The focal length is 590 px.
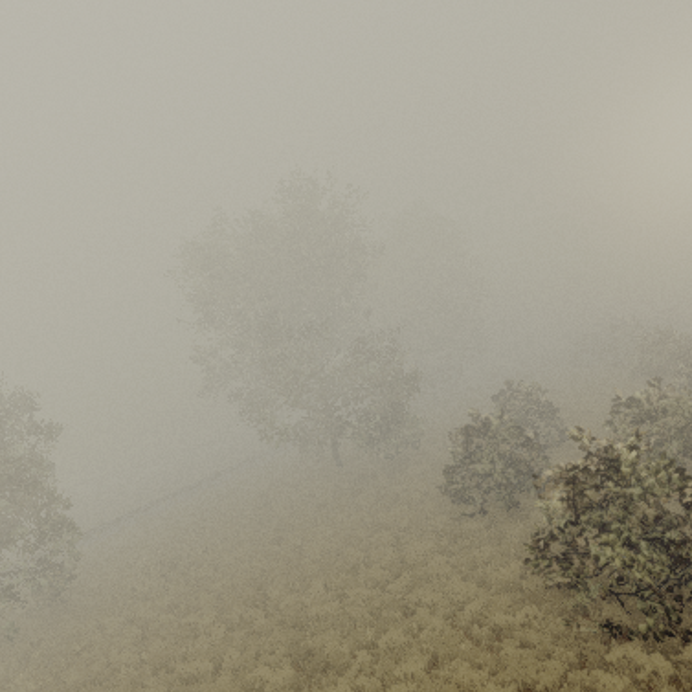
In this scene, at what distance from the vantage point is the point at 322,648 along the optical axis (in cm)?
1369

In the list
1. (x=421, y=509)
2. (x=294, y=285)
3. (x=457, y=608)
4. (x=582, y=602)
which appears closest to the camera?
(x=582, y=602)

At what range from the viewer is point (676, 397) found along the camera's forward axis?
56.3 feet

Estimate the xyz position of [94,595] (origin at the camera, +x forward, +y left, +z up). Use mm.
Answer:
(23866, 10960, -10898)

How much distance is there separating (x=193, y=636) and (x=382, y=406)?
23304mm

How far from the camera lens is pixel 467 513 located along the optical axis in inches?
774

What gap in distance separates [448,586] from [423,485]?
35.5 feet

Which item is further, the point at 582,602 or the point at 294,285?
the point at 294,285

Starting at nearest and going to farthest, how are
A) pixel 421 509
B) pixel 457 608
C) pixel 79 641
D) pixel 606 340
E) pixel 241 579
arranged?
pixel 457 608 < pixel 79 641 < pixel 241 579 < pixel 421 509 < pixel 606 340

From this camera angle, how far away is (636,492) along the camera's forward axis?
10890 mm

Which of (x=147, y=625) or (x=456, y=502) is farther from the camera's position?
(x=456, y=502)

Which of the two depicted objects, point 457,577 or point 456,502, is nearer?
point 457,577

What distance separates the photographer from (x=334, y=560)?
2000cm

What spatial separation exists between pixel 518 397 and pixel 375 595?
46.0 feet

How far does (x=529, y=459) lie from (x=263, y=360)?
52.4ft

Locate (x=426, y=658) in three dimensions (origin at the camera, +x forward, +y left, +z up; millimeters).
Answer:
(11906, -1652, -6514)
